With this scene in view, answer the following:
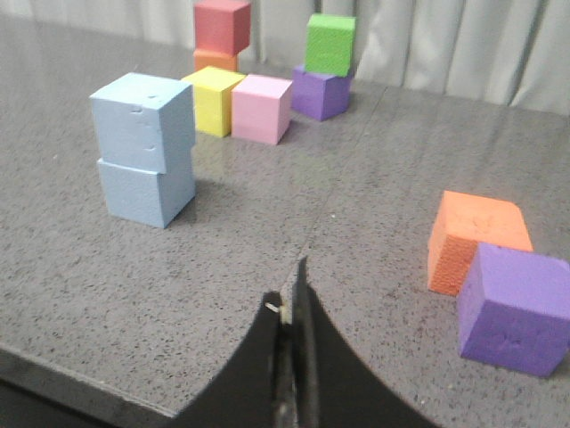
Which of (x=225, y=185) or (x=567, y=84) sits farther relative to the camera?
(x=567, y=84)

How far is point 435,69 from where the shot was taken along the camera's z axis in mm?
713

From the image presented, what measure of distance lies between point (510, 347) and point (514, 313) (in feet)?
0.101

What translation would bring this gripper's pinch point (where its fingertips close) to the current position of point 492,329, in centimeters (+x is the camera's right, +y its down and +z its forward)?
(13.3, 4.9, 17.0)

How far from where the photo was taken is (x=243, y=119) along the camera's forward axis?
0.542 meters

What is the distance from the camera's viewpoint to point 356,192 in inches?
18.68

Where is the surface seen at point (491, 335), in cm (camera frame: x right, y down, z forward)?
(13.6, 8.6, 28.9)

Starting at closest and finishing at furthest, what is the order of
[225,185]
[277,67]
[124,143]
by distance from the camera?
[124,143]
[225,185]
[277,67]

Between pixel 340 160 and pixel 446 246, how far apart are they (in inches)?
8.67

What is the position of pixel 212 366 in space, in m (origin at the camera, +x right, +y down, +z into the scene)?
(-0.046, 0.107, 0.292)

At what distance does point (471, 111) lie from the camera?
675 millimetres

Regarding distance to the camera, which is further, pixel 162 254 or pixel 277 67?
pixel 277 67

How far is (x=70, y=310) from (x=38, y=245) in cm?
8.8

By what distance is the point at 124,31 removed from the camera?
881 mm

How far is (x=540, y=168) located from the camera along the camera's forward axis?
539mm

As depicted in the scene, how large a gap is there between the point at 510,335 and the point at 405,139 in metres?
0.345

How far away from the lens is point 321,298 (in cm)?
34.6

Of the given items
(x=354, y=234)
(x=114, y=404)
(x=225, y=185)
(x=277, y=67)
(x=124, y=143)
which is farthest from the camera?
(x=277, y=67)

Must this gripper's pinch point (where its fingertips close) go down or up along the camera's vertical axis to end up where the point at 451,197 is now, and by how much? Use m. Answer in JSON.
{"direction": "up", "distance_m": 0.037}

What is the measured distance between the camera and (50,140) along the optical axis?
527 millimetres

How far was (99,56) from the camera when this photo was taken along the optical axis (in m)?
0.775

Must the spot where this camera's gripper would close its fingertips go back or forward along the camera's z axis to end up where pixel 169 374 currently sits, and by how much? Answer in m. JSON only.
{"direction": "forward", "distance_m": 0.169}

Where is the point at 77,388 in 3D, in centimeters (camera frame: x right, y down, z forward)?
(-13.2, 11.9, 28.5)

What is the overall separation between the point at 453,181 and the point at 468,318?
0.770ft

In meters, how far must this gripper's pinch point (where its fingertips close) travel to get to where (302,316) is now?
0.022

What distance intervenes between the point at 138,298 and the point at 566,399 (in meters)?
0.303

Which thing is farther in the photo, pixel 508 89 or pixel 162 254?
pixel 508 89
